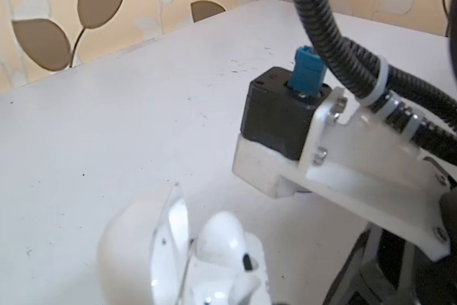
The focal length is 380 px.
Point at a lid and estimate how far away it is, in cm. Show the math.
Position in the image: (145, 236)
Opposite edges: (98, 249), (184, 264)
Size in the image = √((184 − 98)² + (264 − 249)²) = 87 px
Actual size ≈ 2.0 cm
Depth = focal length × actual size ÷ size in the image = 380 × 2.0 ÷ 87 = 8.7 cm
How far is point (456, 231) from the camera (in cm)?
13.8
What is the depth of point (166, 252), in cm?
8.4
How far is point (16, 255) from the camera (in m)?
0.311
